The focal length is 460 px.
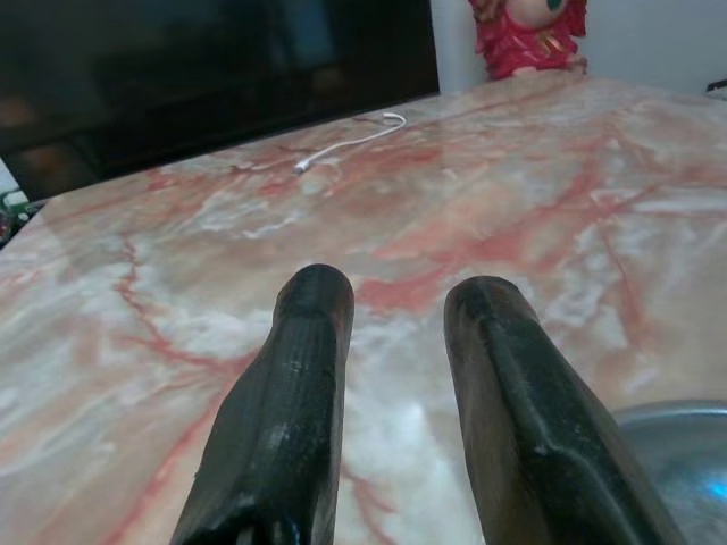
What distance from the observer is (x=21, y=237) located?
601 millimetres

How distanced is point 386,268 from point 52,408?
0.820 ft

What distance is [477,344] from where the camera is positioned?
0.260 ft

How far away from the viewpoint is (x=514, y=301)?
89 millimetres

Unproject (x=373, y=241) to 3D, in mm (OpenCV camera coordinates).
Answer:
(7, -28, 406)

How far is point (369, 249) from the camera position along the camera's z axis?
396 millimetres

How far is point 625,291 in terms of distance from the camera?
290mm

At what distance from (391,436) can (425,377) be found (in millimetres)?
43

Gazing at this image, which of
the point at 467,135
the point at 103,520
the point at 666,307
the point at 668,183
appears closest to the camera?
the point at 103,520

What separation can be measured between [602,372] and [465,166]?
0.32m

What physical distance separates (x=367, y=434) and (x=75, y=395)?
20.9 centimetres

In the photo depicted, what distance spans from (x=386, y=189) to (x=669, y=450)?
0.37 m

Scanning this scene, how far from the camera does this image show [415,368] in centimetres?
27.0

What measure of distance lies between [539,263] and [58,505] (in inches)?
12.83

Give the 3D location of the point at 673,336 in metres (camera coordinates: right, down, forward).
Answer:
(0.171, 0.035, 0.252)

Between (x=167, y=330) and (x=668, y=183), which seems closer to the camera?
(x=167, y=330)

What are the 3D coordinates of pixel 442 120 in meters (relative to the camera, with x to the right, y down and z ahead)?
(0.113, -0.221, 0.665)

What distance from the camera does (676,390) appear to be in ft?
0.73

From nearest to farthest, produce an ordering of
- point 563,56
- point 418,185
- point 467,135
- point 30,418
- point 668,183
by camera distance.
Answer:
point 30,418 → point 668,183 → point 418,185 → point 467,135 → point 563,56

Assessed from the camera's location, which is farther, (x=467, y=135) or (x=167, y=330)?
(x=467, y=135)

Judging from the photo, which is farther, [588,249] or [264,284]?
[264,284]

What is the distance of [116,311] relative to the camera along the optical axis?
1.282 ft

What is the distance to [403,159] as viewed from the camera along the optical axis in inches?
22.22
